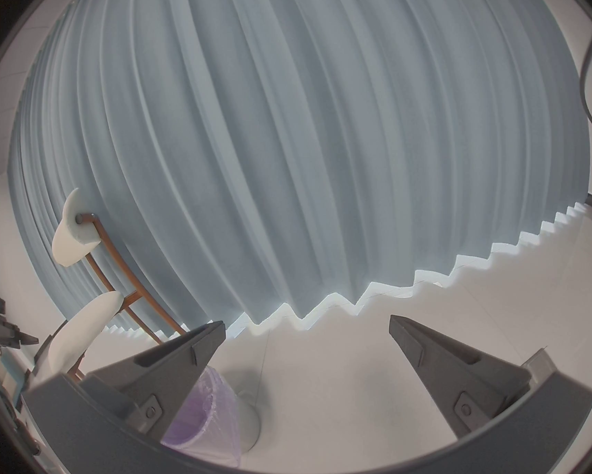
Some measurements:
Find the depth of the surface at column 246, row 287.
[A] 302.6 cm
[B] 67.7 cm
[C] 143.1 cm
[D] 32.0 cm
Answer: B
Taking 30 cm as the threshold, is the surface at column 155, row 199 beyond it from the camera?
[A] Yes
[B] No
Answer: A
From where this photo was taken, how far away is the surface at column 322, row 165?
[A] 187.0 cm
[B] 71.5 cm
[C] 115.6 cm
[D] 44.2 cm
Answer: D
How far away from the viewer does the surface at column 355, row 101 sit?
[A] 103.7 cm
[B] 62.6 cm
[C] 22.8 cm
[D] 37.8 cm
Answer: D
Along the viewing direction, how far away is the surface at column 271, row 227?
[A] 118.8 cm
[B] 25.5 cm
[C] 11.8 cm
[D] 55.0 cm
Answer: D
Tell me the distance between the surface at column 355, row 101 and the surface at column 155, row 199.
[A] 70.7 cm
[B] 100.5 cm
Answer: A
